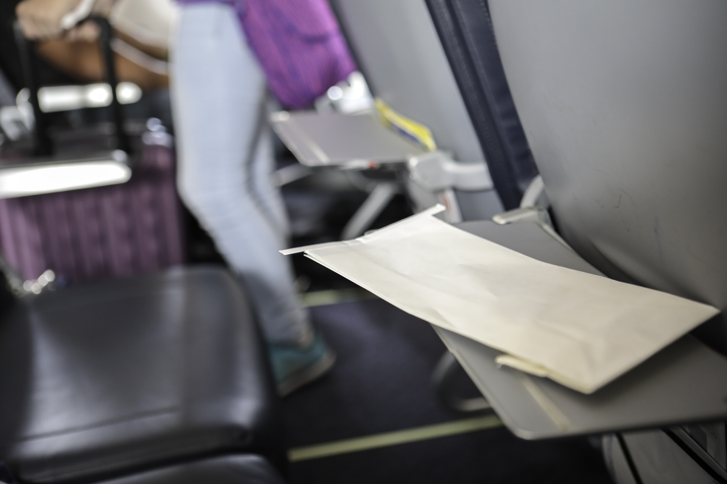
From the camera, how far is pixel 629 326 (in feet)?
1.02

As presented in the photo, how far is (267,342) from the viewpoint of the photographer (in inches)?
49.9

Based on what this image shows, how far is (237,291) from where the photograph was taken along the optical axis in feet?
3.17

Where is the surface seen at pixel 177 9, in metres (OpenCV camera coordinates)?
(-0.39, -0.49, 1.06)

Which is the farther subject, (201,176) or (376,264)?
(201,176)

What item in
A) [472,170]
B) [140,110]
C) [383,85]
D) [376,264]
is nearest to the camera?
[376,264]

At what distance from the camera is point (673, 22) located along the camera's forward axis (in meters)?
0.29

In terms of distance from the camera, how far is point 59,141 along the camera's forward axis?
136 cm

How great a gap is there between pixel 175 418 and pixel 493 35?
601 mm

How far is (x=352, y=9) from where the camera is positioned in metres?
0.83

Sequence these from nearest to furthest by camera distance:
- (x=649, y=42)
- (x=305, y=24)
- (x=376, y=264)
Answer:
(x=649, y=42), (x=376, y=264), (x=305, y=24)

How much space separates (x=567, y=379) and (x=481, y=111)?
1.23 feet

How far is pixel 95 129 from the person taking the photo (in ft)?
4.82

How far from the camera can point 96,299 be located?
926 mm

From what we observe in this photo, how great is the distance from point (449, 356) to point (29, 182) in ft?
3.32

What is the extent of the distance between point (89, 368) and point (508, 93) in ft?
2.26

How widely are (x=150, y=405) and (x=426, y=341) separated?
3.16 feet

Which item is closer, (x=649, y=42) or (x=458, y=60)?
(x=649, y=42)

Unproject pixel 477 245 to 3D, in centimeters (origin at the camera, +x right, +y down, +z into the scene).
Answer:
(10, 0, 42)

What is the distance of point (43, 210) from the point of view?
1.35 m

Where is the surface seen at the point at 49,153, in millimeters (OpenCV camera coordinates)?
(-714, -201, 1143)

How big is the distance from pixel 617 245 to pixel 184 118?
3.02 ft

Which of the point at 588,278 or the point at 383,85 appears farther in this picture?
the point at 383,85
